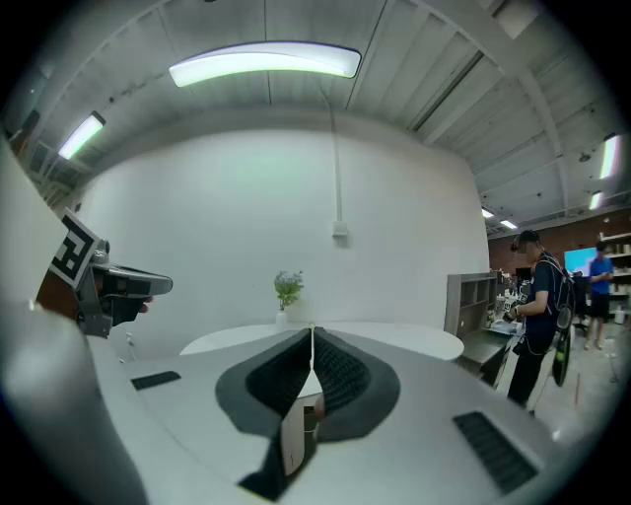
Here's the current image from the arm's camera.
estimated 3D distance, the point at (297, 304) to the point at (369, 127): 1540 millimeters.
depth to the point at (297, 304): 847 millimeters.
nearer of the point at (400, 146) and the point at (352, 235): The point at (352, 235).
